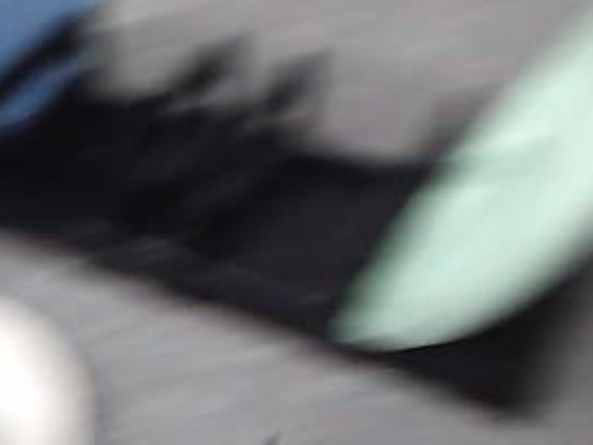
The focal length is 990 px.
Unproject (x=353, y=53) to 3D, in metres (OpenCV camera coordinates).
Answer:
(0.036, -0.106, 0.632)

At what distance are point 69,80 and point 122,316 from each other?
15.7 centimetres

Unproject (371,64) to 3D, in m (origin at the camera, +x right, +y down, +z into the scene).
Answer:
(0.046, -0.097, 0.621)

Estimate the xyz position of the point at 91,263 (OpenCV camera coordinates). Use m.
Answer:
(-0.105, 0.021, 0.502)

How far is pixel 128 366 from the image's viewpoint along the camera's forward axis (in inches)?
17.77

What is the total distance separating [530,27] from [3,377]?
388mm

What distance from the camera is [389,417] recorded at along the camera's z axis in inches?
16.60

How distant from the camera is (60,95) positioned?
0.558m

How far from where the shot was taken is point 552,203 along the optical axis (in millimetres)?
307

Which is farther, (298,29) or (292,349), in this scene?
(298,29)

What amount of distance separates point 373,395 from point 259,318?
0.223 ft

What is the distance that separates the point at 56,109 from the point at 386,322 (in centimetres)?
26.2

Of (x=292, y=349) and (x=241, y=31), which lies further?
(x=241, y=31)

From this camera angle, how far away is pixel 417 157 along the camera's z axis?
0.551 m

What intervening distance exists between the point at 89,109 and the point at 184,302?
0.532 feet

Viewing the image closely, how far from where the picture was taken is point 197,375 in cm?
44.5

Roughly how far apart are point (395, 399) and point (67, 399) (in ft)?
0.478

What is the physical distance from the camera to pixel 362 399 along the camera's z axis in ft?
1.410

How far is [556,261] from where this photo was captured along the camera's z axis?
1.048 feet

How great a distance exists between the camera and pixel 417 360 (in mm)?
426
